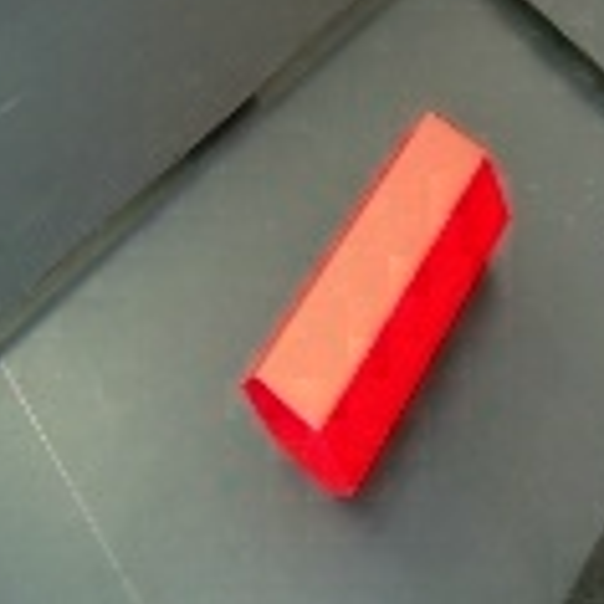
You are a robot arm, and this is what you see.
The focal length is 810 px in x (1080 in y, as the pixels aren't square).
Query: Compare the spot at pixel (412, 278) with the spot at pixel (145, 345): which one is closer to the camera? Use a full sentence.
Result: Of the spot at pixel (412, 278) and the spot at pixel (145, 345), the camera is closer to the spot at pixel (412, 278).
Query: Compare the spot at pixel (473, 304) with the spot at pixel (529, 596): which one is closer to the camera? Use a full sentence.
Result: Of the spot at pixel (473, 304) and the spot at pixel (529, 596), the camera is closer to the spot at pixel (529, 596).
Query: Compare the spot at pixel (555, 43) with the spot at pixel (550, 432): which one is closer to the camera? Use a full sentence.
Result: Of the spot at pixel (555, 43) and the spot at pixel (550, 432), the camera is closer to the spot at pixel (550, 432).
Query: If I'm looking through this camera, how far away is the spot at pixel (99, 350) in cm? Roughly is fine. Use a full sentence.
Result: Relative to the camera, the spot at pixel (99, 350) sits at a depth of 33 cm.
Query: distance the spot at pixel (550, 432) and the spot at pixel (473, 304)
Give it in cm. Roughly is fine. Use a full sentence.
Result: A straight line from the spot at pixel (550, 432) to the spot at pixel (473, 304) would be 5 cm long.
